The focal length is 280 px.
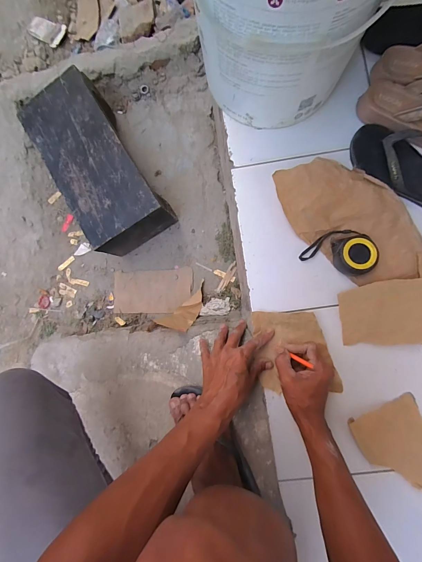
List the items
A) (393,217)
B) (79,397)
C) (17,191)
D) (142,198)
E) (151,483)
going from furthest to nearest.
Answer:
(17,191) > (79,397) > (142,198) > (393,217) > (151,483)

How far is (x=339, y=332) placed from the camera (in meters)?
0.520

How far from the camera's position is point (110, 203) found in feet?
2.119

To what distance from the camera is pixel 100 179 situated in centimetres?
65.0

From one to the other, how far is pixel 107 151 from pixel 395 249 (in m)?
0.650

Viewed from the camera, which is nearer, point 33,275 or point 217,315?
point 217,315

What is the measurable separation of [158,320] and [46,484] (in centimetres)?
33.1

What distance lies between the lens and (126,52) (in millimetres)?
735

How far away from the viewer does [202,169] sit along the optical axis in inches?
29.97

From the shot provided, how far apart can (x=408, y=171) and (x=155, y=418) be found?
72.1cm

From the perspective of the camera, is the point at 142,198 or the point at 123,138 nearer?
the point at 142,198

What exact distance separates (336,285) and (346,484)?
311 millimetres

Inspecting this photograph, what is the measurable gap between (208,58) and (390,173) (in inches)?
14.73

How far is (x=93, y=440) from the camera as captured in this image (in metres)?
0.670

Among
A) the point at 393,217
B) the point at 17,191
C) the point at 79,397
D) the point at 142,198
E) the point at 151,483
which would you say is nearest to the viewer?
the point at 151,483

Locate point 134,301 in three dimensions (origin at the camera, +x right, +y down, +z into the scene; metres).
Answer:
(-0.213, 0.057, 0.764)

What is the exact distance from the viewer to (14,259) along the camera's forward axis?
0.825 m

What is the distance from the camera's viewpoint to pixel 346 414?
0.502 meters

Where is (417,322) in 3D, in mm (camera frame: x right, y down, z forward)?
(359, 72, 480)

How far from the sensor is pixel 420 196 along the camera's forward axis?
0.510 m

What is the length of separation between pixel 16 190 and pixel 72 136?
280mm

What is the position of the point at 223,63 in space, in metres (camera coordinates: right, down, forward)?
(0.020, -0.349, 0.444)

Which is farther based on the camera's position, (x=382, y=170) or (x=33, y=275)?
(x=33, y=275)
